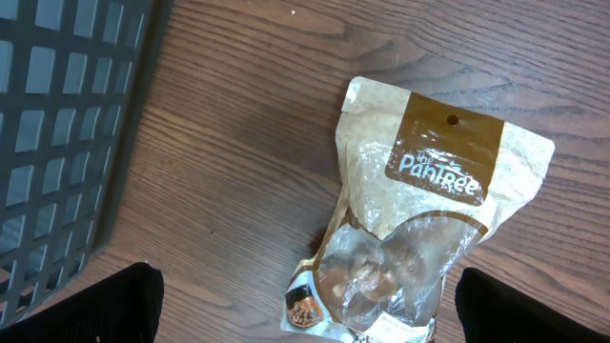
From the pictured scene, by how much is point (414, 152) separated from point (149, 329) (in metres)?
0.185

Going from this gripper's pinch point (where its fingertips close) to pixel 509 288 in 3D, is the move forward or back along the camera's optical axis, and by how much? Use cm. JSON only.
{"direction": "back", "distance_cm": 1.8}

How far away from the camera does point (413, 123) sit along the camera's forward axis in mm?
216

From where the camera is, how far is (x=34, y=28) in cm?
15.2

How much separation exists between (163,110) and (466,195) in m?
0.268

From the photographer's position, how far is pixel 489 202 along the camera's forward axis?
0.690 ft

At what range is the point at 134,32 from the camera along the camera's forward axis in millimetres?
227

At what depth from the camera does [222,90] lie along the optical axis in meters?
0.277

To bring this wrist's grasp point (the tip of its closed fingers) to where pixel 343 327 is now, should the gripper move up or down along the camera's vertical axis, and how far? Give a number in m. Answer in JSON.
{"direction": "down", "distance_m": 0.096}

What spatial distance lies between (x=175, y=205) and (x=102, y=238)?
0.301 feet

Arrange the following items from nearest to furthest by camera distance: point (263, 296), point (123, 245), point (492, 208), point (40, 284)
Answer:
point (492, 208) → point (40, 284) → point (263, 296) → point (123, 245)

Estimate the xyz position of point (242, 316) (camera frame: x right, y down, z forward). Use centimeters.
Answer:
(-6.6, 14.9, 31.8)

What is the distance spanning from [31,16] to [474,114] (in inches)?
10.38

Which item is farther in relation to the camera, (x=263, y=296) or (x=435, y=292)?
(x=263, y=296)

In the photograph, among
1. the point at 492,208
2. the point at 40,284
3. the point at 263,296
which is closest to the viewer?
the point at 492,208

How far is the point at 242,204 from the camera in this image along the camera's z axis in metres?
0.293

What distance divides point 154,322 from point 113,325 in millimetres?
20

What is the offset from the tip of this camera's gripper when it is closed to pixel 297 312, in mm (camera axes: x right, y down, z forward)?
(-7, 85, 164)

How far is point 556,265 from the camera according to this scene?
24.8cm

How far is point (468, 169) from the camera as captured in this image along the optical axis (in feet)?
0.687

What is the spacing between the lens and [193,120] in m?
0.287

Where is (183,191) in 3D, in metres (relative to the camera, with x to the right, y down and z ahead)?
(-0.121, 0.018, 0.303)

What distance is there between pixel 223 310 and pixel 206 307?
0.064 feet

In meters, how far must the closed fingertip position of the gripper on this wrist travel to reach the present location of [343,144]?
0.149

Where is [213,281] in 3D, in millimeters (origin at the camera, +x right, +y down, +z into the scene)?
(-95, 112, 317)

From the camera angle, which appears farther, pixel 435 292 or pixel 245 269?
pixel 245 269

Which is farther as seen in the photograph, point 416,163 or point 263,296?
point 263,296
